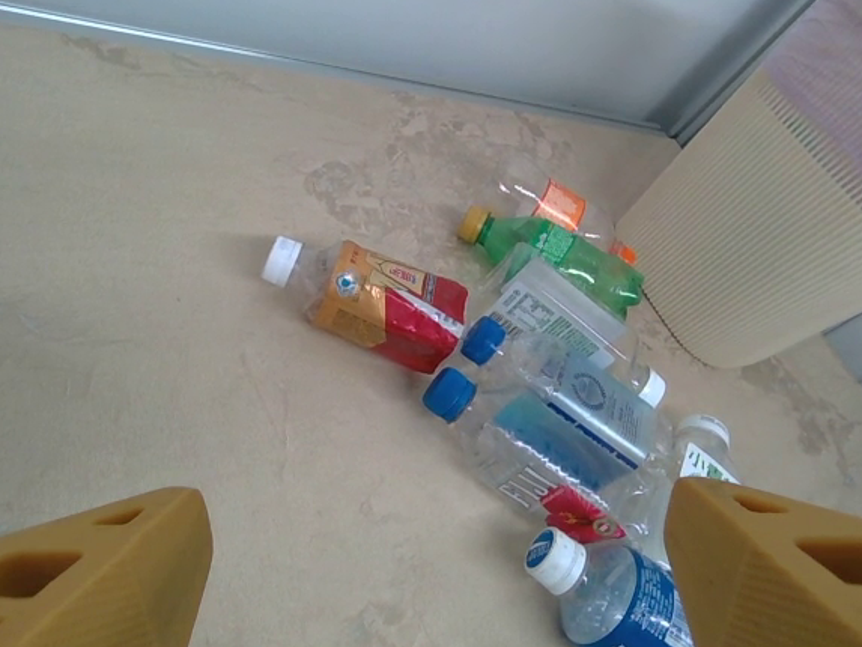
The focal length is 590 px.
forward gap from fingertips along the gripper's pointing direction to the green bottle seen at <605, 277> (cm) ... 37.4
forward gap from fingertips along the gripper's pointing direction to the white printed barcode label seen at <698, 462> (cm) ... 26.1
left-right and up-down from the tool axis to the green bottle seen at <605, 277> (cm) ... right: 14.4; down: 13.0
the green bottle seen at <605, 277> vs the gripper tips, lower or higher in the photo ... higher
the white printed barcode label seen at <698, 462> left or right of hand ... right
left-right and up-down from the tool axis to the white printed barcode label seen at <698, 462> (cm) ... right: 19.6; down: 22.7
